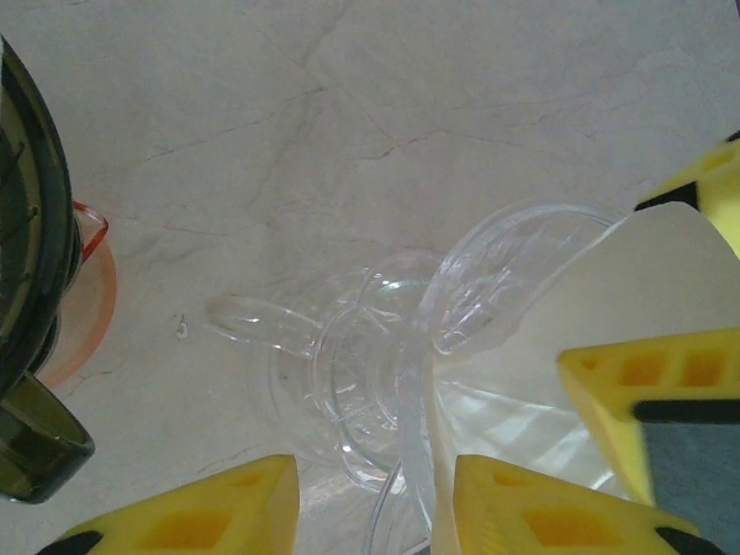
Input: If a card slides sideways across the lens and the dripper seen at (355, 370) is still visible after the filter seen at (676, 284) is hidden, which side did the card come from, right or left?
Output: Right
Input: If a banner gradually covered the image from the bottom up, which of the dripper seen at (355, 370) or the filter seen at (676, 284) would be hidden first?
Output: The dripper
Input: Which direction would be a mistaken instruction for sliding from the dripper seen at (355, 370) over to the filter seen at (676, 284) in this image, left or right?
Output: Left
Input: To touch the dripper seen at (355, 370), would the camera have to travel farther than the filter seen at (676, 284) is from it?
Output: Yes
